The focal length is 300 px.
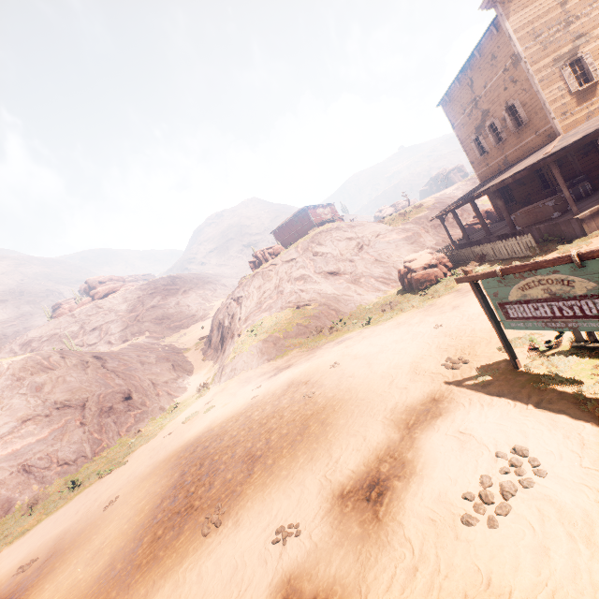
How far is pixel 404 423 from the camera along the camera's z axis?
658 cm

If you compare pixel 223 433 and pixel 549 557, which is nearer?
pixel 549 557

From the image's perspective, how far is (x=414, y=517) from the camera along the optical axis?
4266mm

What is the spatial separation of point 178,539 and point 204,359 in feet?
90.8

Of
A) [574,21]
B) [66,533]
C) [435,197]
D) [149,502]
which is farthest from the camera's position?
[435,197]

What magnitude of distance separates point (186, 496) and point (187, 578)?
3.45 meters

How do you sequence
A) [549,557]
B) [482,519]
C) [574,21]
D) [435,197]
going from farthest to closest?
1. [435,197]
2. [574,21]
3. [482,519]
4. [549,557]

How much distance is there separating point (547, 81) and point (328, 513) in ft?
70.4

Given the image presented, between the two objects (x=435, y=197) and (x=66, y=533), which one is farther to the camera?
(x=435, y=197)

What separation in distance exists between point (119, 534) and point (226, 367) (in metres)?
13.8

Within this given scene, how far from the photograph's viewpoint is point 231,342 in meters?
27.7

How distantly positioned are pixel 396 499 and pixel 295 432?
15.1 ft

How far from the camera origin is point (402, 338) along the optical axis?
1198cm

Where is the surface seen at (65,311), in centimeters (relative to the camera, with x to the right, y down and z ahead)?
(-4690, 234, 5991)

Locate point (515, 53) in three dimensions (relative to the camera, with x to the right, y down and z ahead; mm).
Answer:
(11080, -12619, 15383)

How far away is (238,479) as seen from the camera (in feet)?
26.3

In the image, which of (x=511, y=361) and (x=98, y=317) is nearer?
(x=511, y=361)

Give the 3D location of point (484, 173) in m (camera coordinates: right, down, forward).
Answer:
(13.77, -9.38, 22.31)

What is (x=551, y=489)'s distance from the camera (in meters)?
3.69

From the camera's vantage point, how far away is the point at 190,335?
4597cm

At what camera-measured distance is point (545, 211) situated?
14.1 metres

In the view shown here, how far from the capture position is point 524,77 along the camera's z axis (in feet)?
51.0

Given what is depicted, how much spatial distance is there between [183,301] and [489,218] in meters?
51.0
